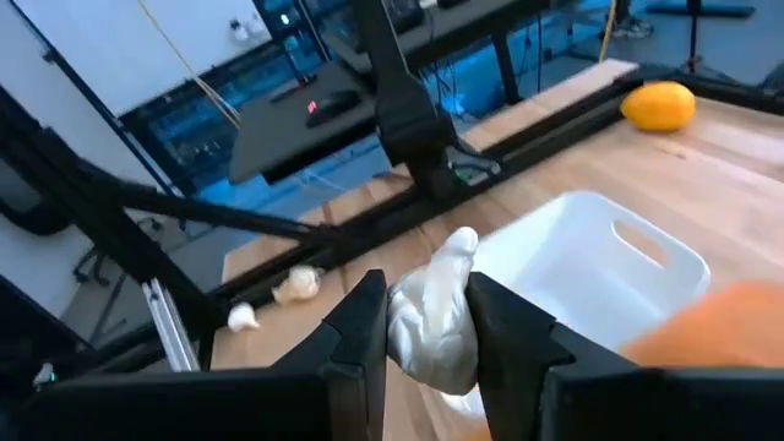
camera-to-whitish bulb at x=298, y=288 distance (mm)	498
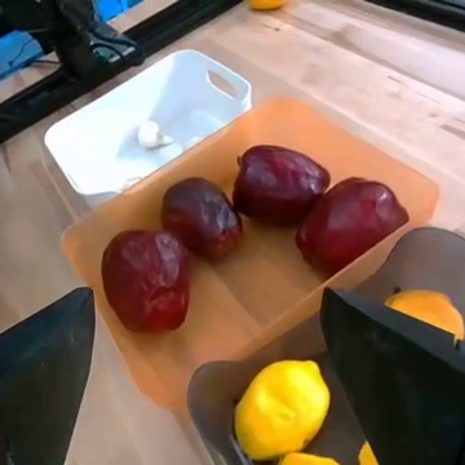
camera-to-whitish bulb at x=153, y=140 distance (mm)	488
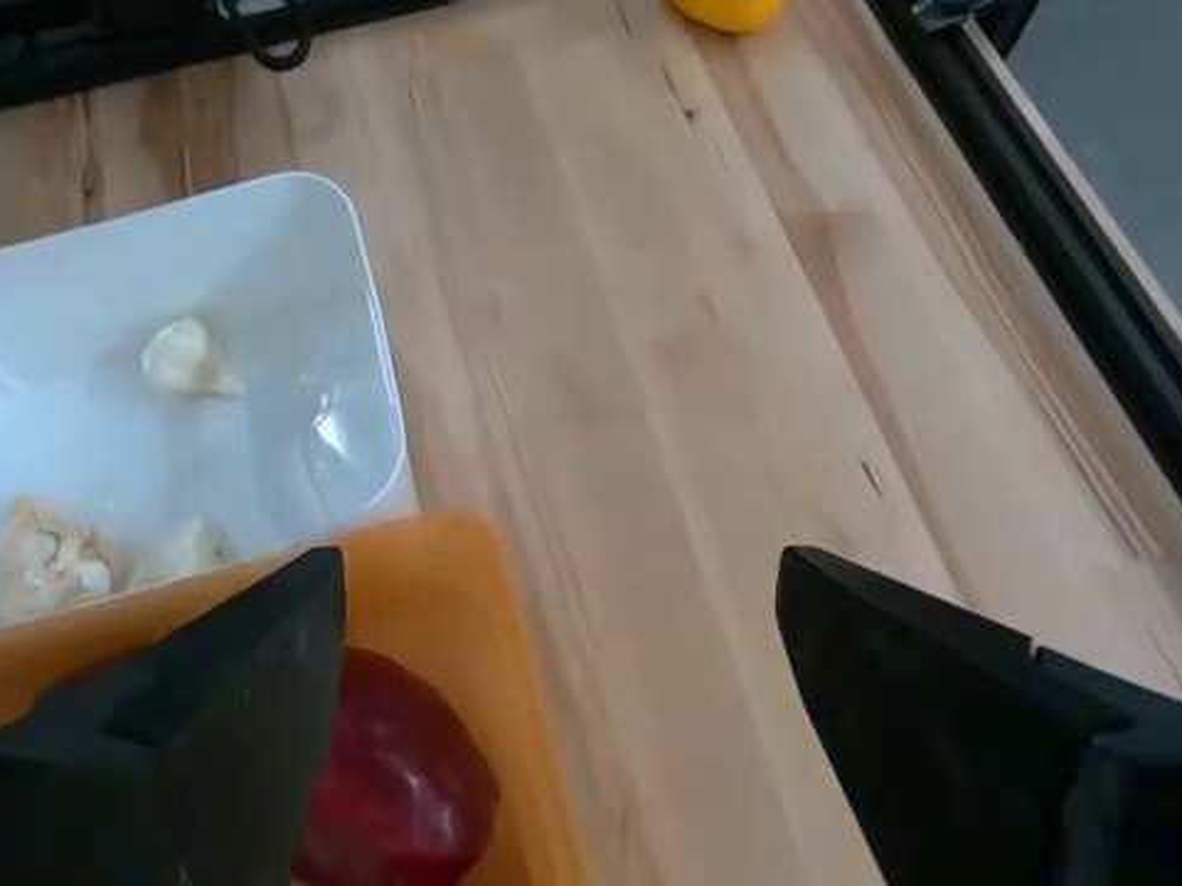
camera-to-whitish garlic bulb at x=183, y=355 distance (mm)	325
